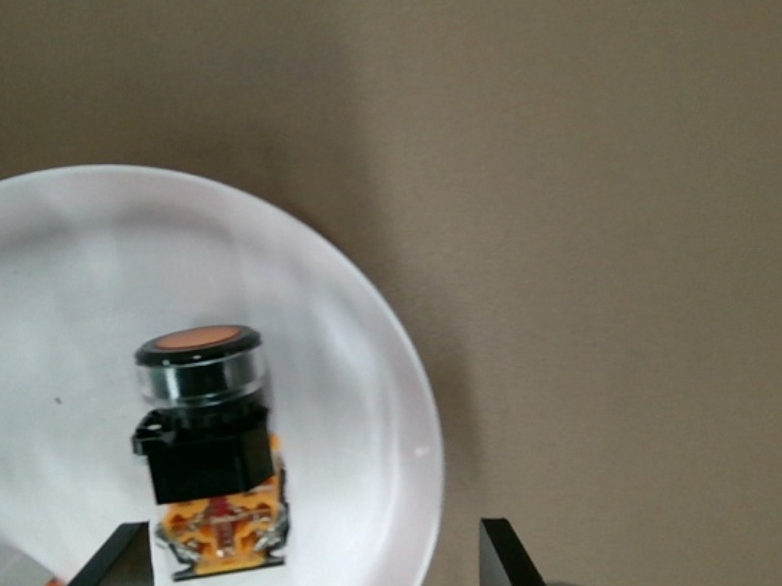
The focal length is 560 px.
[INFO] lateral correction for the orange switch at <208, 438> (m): 0.027 to the left
